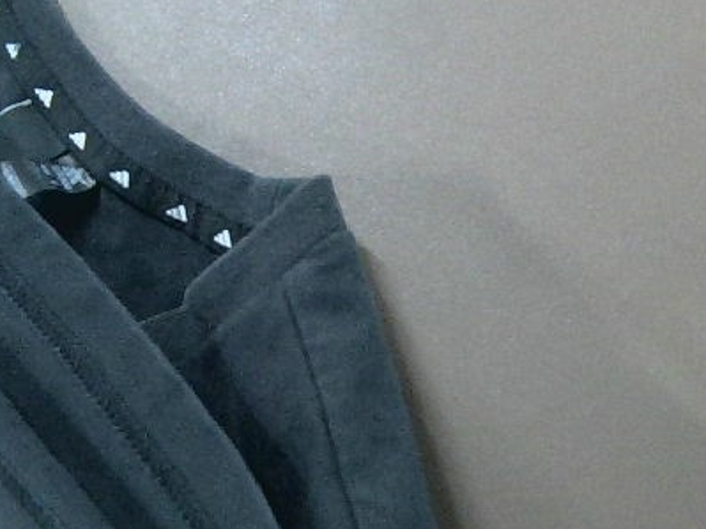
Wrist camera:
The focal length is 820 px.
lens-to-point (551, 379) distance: 8.0 in.
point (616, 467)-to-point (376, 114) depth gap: 1.2 in.
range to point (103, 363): 7.8 in.
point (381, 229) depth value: 8.7 in.
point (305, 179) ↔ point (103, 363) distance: 2.8 in.
